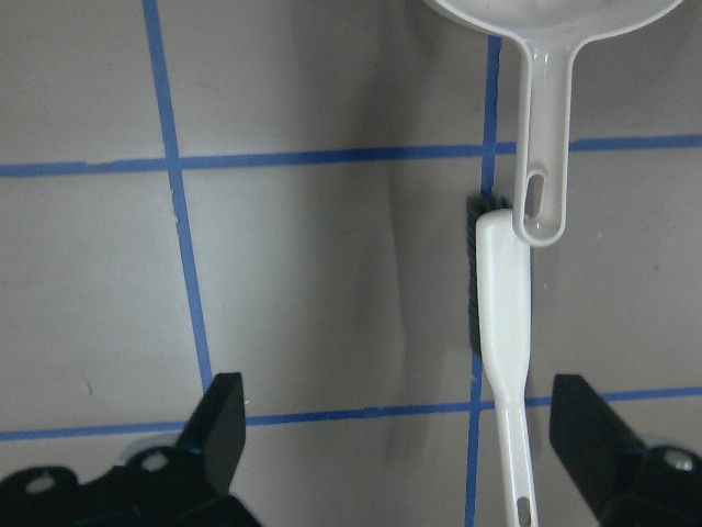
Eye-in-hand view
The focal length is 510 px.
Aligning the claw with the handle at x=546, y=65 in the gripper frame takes 99 mm right and 124 mm up.
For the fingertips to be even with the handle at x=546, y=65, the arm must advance 188 mm.
